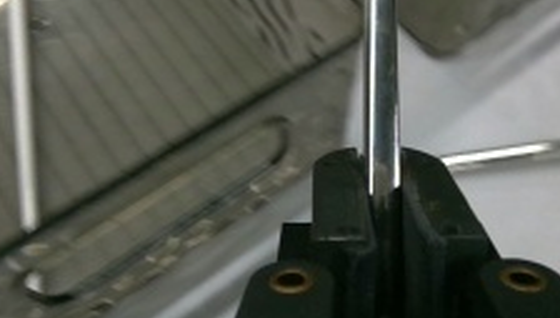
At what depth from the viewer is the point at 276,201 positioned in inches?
8.25

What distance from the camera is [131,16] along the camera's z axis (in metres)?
0.25

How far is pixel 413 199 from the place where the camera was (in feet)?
0.29

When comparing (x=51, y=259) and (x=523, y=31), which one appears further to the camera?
(x=523, y=31)

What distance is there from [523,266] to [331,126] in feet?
0.40

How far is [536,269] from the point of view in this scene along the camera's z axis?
0.229ft

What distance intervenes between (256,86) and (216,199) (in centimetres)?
7.1

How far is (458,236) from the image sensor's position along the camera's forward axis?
74 mm

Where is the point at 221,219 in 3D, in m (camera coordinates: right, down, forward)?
(-0.020, 0.021, 0.192)

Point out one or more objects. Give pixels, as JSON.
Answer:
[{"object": "metal chopstick", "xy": [378, 16]}]

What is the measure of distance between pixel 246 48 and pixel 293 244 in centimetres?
16.6

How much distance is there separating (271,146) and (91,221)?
0.06m

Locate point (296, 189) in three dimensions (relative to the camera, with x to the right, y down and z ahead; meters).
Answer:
(0.007, 0.012, 0.212)

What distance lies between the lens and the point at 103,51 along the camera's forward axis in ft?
0.80

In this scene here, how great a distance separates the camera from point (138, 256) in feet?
0.57

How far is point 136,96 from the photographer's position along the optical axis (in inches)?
9.13

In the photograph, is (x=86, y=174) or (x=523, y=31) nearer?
(x=86, y=174)

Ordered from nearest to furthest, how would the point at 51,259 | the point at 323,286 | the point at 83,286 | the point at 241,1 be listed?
the point at 323,286, the point at 51,259, the point at 83,286, the point at 241,1
